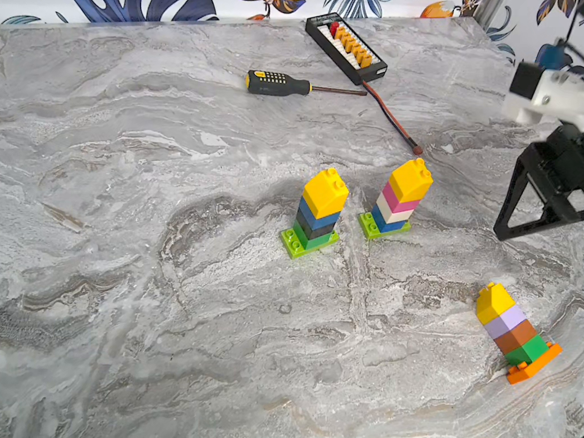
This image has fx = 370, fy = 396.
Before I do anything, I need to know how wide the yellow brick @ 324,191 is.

about 0.041 m

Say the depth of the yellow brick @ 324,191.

about 0.369 m

